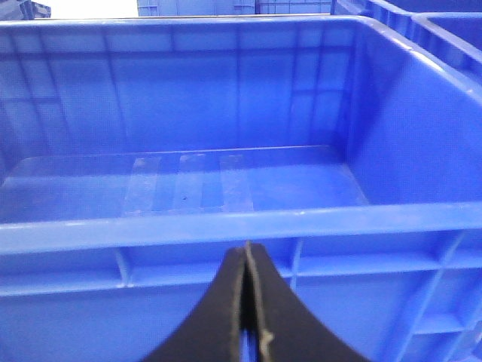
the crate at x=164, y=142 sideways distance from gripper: 0.09 m to the left
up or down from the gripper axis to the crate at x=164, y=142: down
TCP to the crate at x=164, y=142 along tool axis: 0.34 m
